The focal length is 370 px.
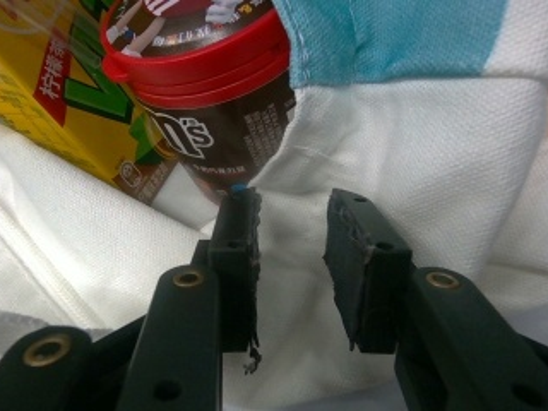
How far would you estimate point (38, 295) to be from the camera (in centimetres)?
12.4

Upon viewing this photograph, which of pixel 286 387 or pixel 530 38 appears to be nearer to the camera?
pixel 530 38

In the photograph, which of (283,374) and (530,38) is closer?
(530,38)

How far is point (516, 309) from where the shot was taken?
0.095 m

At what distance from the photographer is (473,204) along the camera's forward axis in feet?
0.311

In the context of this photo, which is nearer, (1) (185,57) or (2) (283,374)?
(1) (185,57)

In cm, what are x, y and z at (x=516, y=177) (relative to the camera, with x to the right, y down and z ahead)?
(5.7, -0.7, 9.1)

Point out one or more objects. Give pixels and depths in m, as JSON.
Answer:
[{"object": "brown candy tub", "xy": [211, 95], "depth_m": 0.096}]

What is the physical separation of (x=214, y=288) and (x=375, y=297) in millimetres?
31

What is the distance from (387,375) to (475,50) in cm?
8.0

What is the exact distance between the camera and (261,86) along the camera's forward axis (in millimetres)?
98

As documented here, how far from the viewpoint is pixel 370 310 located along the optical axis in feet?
0.246

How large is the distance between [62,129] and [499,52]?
126 millimetres

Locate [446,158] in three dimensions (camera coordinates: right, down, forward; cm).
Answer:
(4.3, -1.2, 9.5)

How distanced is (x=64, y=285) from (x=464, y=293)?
118mm

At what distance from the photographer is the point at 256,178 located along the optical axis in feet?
0.389

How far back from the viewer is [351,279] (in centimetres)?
7.9

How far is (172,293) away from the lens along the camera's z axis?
0.065 meters
